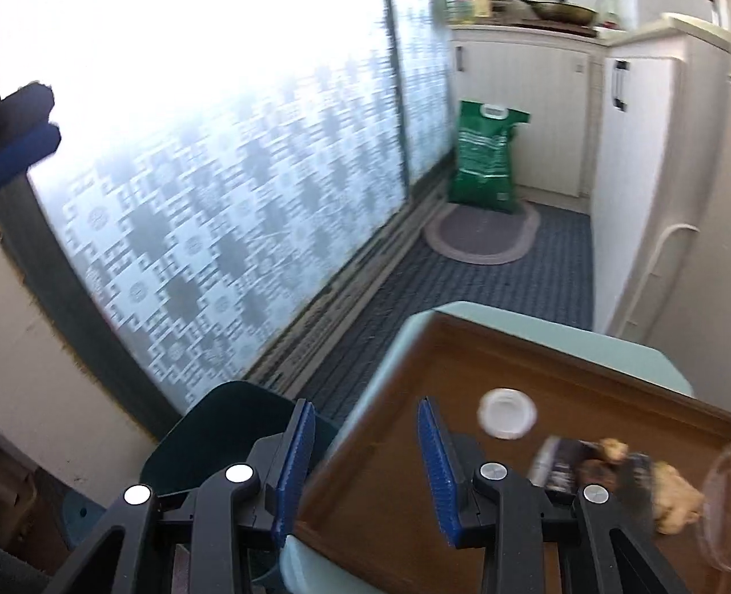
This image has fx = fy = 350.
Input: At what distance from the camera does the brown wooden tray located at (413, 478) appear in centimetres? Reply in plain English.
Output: 17.4 cm or so.
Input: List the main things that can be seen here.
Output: There are gripper fingers, a brown tabletop or tray with small items on it, a dark bin, patterned glass panels, a floor mat, a green bag, white cabinets and a pan on the counter.
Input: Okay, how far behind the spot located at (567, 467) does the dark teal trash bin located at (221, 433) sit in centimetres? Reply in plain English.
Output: That's about 30.3 cm.
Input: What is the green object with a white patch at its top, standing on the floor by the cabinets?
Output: A green bag
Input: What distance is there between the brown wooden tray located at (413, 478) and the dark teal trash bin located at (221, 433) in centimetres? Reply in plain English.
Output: Close to 37.0 cm.
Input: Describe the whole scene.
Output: A gripper with blue-lined fingers reaches over a brown surface with a pale green edge, where a small white ring-like item and a blurry cluster of other items lie. Patterned frosted glass runs along the left side. Behind is a narrow kitchen area with white cabinets and a dark floor.
